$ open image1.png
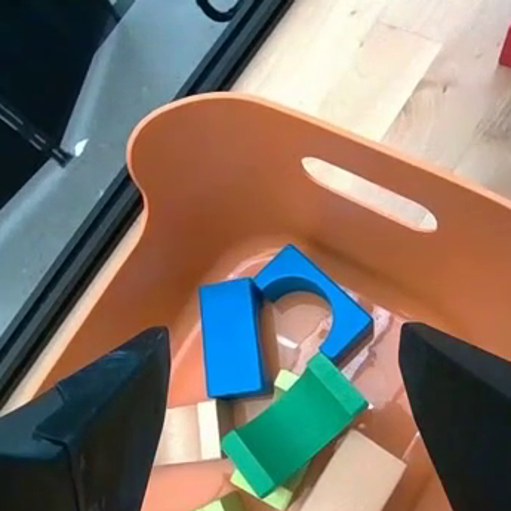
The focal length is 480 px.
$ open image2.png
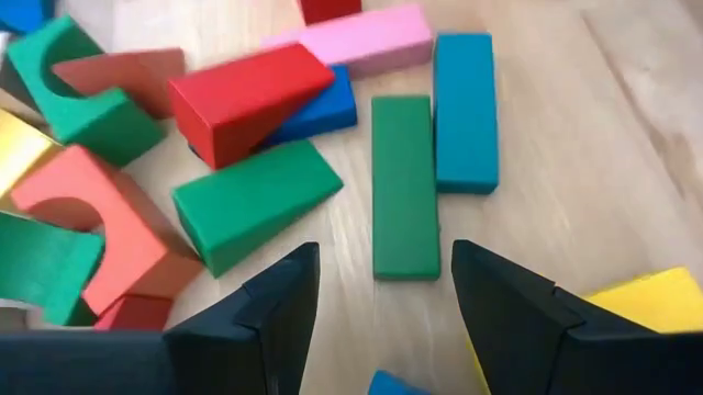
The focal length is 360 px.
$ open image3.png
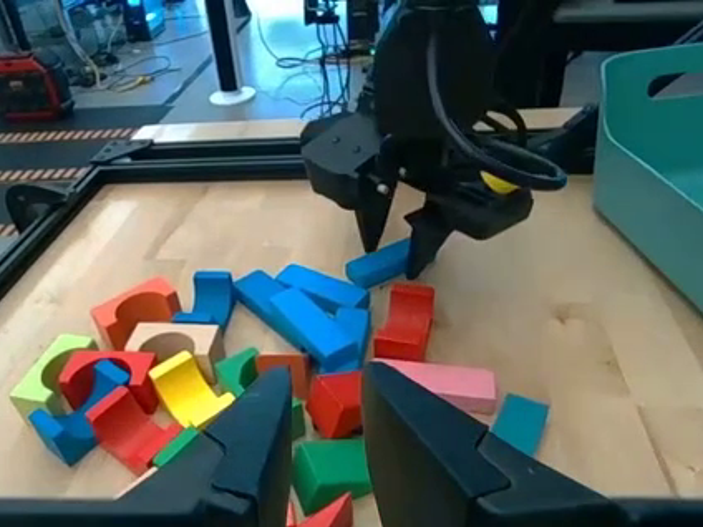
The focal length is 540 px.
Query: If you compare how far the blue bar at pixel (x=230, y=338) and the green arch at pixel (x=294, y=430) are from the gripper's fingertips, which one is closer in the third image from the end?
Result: The green arch.
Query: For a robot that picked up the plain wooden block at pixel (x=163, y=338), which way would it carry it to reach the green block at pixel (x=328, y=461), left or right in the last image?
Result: Right.
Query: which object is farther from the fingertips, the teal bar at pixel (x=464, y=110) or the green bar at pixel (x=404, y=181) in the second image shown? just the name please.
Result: The teal bar.
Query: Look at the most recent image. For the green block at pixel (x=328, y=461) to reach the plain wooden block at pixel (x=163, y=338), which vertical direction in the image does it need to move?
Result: Up.
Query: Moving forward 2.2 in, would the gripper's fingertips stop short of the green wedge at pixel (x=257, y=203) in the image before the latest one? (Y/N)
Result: N.
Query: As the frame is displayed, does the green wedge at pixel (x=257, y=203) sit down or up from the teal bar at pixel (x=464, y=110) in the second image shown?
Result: Down.
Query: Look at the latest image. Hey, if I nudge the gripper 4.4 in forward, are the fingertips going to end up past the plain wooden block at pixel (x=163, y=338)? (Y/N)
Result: N.
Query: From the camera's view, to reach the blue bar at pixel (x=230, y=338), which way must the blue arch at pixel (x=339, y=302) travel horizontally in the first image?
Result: Left.
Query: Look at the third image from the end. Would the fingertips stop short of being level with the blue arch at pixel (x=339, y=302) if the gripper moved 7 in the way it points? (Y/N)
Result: N.
